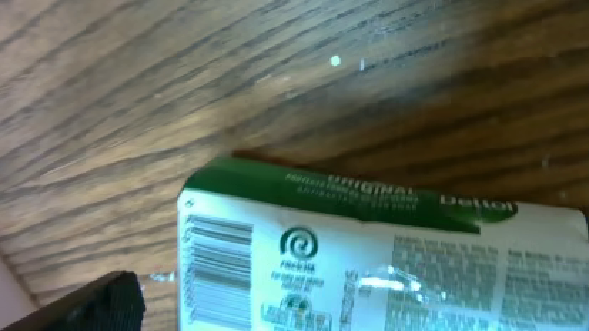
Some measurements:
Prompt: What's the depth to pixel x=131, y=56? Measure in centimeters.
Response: 12.2 cm or so.

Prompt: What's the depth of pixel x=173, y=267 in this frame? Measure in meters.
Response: Depth: 0.145 m.

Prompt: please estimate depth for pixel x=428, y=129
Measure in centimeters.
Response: Roughly 10.3 cm.

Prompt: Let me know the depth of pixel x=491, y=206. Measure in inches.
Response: Somewhere near 3.7 in.

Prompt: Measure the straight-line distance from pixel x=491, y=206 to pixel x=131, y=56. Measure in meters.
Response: ~0.094 m

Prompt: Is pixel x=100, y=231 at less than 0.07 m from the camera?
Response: No

